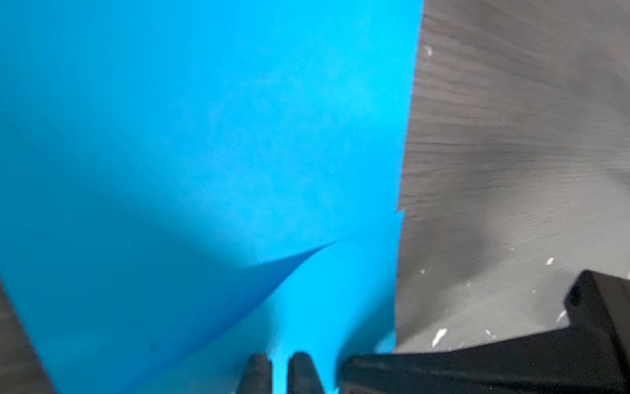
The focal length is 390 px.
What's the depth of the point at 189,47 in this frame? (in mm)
Roughly 68 mm.
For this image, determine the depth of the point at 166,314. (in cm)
The camera is 8.8 cm from the point at 166,314.
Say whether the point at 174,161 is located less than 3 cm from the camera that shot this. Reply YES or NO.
NO
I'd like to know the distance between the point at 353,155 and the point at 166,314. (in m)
Roughly 0.061 m in a straight line.
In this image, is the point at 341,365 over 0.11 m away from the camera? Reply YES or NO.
YES
